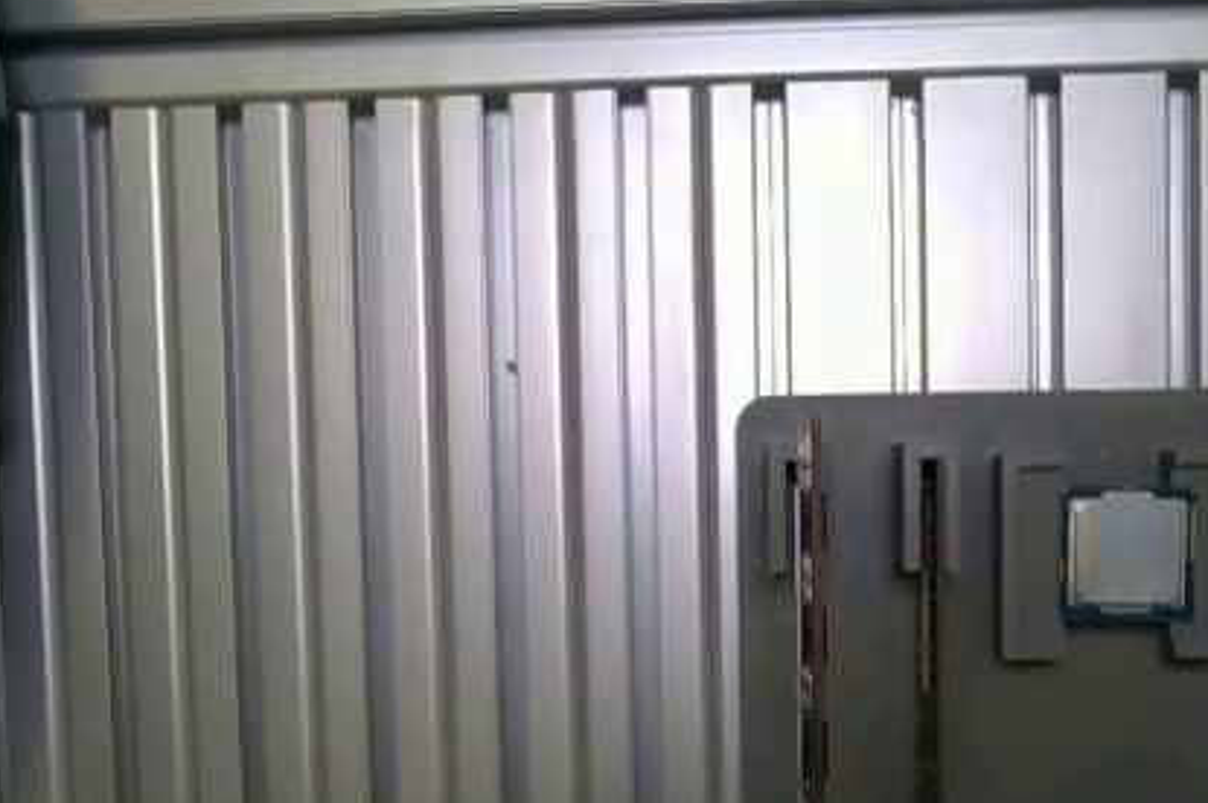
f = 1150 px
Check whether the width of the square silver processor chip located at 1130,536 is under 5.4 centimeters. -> Yes
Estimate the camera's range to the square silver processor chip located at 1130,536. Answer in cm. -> Approximately 31.2 centimeters
